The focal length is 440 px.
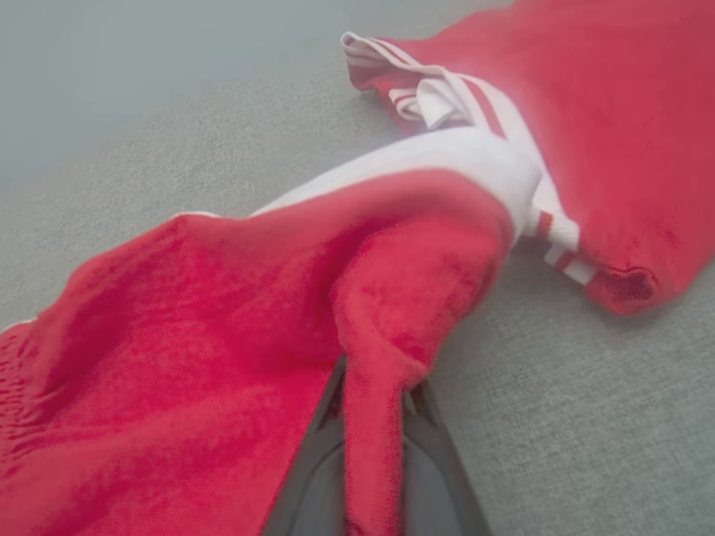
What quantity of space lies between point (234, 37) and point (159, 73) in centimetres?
12.0

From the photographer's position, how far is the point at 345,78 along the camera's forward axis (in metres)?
0.244

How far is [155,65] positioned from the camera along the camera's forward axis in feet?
2.071

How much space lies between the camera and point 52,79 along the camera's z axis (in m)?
0.618

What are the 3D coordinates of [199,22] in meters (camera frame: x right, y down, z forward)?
(-0.215, -0.333, 0.607)

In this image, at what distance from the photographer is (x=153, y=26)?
23.61 inches

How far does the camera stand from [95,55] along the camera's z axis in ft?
1.997

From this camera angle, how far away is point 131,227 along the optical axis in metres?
0.230

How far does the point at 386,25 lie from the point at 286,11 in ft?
1.359

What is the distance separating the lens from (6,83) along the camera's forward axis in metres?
0.610

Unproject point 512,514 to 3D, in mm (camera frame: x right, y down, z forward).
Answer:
(38, 61, 104)

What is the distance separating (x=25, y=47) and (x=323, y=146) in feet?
2.017

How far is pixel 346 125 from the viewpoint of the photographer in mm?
212

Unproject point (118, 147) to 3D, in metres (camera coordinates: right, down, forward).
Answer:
(-0.168, -0.085, 0.313)

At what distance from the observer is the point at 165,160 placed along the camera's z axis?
0.268 metres

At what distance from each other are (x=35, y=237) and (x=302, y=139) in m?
0.184

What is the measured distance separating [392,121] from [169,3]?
0.546 metres
